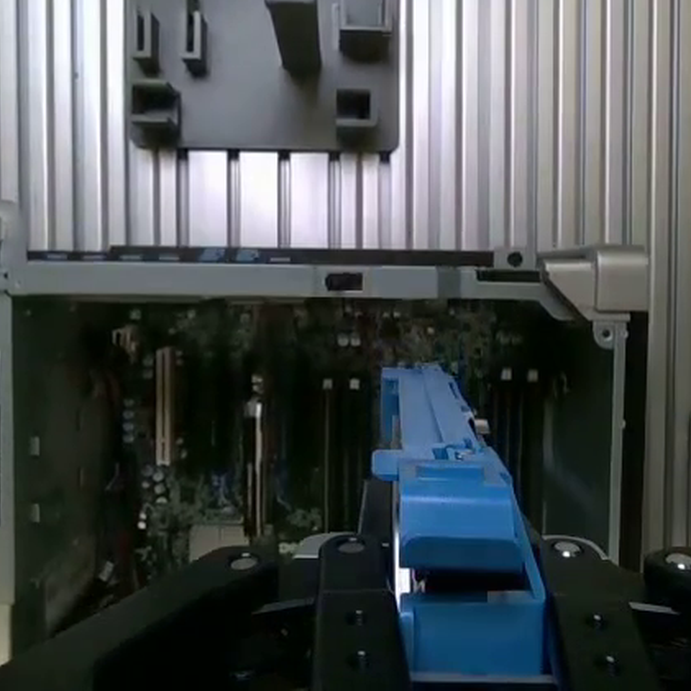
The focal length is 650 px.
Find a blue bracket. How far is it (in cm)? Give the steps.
Pixel: (460, 526)
Edges: (399, 533), (518, 511)
Span in pixels = √((518 - 399)² + (533 - 511)²) = 121 px
Actual span ≈ 2.2 cm
Depth = focal length · actual span / span in pixels = 650 · 2.2 / 121 = 11.8 cm
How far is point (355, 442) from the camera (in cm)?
49.9
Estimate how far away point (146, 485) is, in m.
0.484
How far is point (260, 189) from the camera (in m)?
0.506
